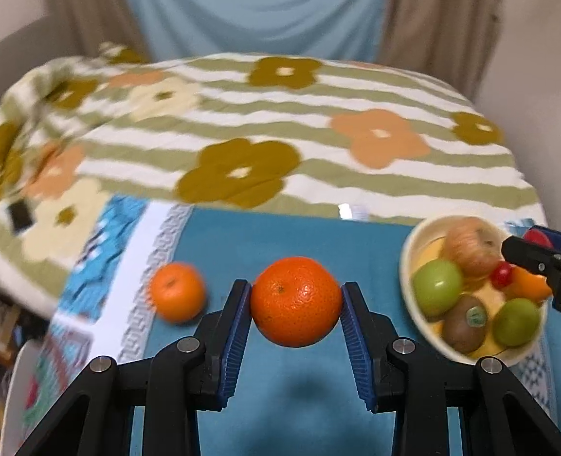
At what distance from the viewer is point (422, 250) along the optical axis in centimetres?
32.4

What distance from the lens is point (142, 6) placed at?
1.103m

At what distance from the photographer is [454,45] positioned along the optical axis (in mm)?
1063

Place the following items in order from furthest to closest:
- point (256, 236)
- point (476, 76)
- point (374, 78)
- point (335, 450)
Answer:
point (476, 76)
point (374, 78)
point (256, 236)
point (335, 450)

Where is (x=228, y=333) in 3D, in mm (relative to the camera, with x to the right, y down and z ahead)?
(-16, 32, 87)

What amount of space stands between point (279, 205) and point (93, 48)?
1.523 metres

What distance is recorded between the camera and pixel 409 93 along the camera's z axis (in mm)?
933

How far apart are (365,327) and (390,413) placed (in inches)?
8.15

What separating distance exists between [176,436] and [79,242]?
0.657m

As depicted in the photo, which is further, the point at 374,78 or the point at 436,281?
the point at 374,78

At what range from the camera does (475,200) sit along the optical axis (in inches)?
24.72

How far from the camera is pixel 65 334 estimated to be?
0.842 feet

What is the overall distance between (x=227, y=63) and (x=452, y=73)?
109.3 cm

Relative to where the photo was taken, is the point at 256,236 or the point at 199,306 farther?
the point at 256,236

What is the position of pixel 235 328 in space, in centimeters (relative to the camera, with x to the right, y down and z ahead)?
(-1.4, 3.2, 9.1)

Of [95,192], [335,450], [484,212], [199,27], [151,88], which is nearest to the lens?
[335,450]

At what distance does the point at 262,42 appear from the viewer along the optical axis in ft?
4.251

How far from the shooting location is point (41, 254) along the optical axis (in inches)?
20.48

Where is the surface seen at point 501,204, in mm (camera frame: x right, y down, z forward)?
(564, -54, 613)

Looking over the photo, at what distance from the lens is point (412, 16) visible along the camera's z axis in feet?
3.187

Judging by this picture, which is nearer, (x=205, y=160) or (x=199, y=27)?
(x=205, y=160)

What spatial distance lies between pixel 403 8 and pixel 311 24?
0.461m

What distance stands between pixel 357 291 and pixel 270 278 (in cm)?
3.3
